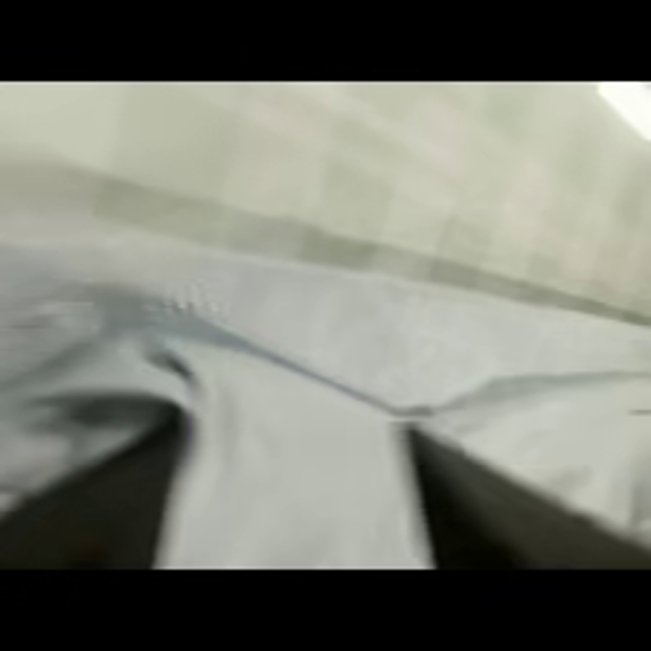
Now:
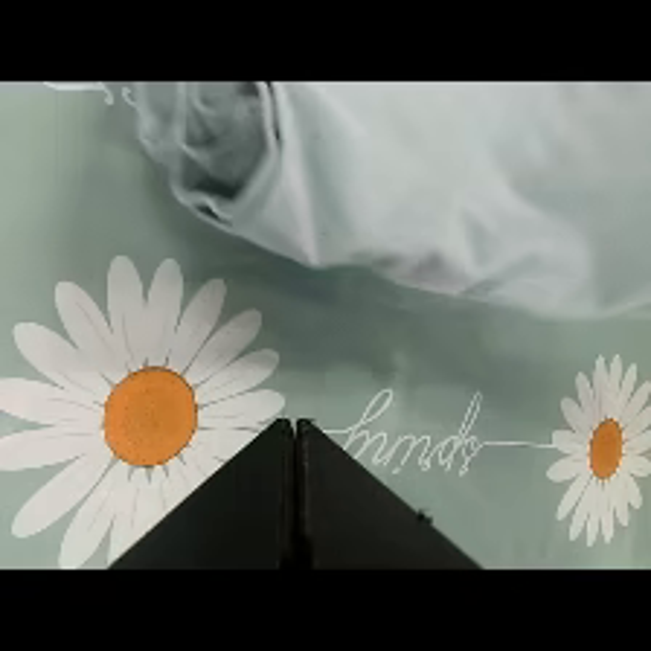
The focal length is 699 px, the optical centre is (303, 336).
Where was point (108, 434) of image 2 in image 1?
out of view
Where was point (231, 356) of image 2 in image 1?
out of view
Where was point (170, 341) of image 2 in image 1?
out of view
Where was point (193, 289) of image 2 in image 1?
out of view
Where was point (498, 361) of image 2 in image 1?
out of view
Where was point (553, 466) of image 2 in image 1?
out of view
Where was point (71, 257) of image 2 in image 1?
out of view
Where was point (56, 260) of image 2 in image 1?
out of view
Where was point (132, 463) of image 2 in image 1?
out of view
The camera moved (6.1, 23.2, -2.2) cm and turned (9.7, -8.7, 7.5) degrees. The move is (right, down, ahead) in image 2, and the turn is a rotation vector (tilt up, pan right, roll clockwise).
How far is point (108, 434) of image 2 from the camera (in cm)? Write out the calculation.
Same point in image 1: out of view, so can't triangulate
Estimated depth ~ 25.2 cm
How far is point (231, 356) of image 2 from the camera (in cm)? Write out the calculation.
Same point in image 1: out of view, so can't triangulate
Estimated depth ~ 28.0 cm
